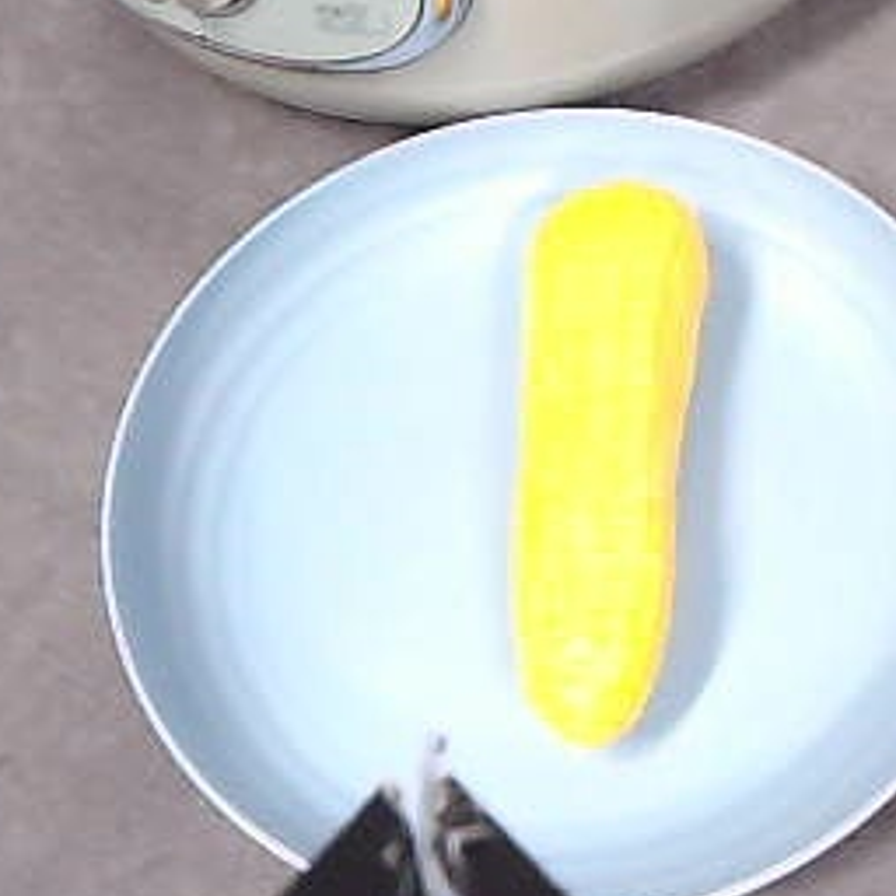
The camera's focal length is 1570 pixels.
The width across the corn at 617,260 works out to 0.033 m.
